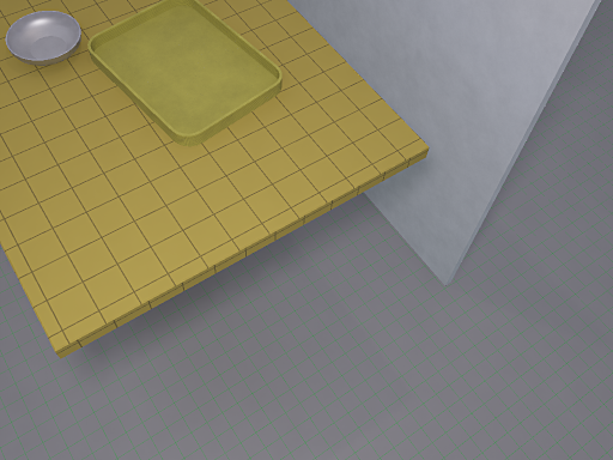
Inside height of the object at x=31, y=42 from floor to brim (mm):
29
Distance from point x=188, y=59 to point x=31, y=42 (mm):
269
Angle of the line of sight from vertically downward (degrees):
32
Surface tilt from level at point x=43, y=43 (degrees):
1
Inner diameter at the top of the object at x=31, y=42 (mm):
115
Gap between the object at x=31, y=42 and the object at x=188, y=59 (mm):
13
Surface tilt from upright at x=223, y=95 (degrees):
90
